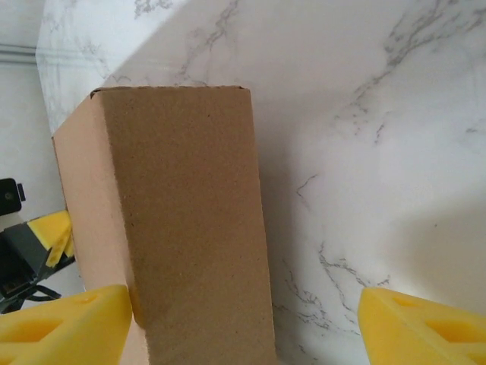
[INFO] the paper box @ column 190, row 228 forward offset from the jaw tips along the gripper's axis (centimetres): 1
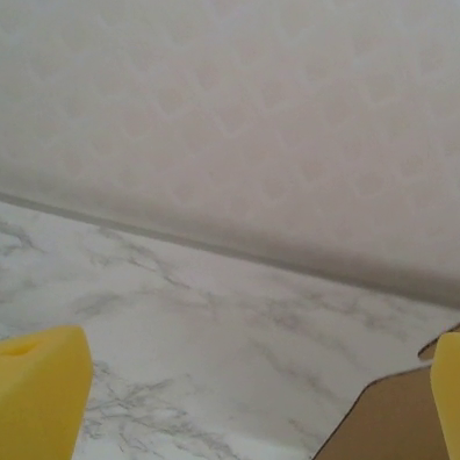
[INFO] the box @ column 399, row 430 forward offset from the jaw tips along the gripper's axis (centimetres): 8
